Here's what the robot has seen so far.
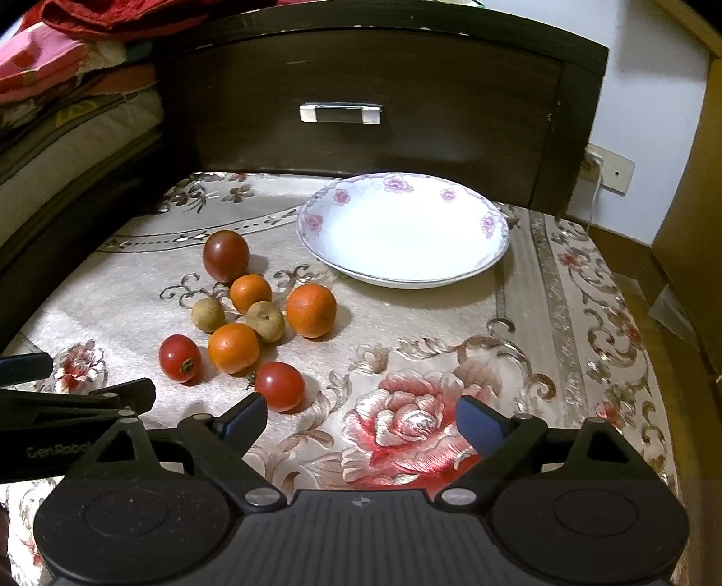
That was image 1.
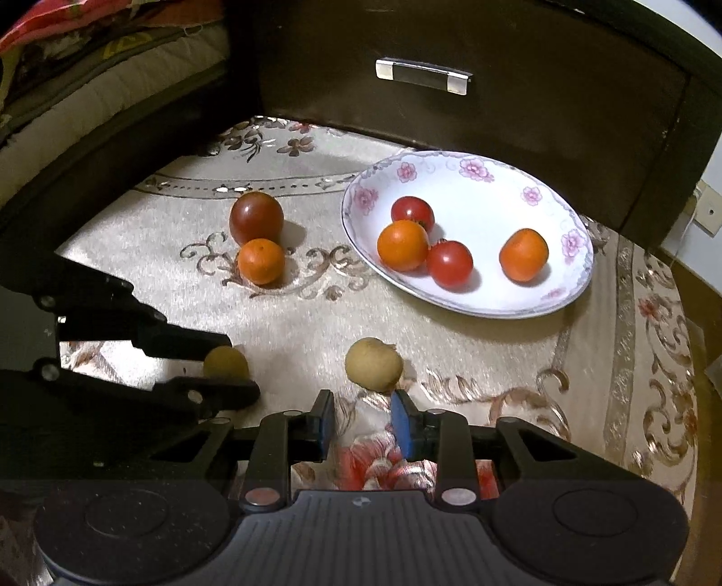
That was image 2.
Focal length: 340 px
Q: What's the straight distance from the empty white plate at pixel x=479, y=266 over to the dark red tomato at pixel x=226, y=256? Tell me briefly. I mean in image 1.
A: Roughly 7.5 in.
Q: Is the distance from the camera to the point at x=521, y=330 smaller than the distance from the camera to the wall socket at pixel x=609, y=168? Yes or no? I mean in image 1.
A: Yes.
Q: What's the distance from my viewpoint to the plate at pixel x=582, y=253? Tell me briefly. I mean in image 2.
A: Roughly 7.5 in.
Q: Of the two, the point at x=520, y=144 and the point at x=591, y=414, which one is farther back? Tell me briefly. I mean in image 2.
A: The point at x=520, y=144, I'd say.
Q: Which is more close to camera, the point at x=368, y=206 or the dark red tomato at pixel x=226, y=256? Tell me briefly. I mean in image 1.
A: Looks like the dark red tomato at pixel x=226, y=256.
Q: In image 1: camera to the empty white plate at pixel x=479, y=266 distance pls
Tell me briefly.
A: About 9.0 in.
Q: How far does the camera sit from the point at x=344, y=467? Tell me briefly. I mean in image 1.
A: Roughly 6.4 in from the viewpoint.
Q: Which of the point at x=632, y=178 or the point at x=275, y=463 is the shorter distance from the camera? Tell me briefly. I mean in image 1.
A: That would be the point at x=275, y=463.
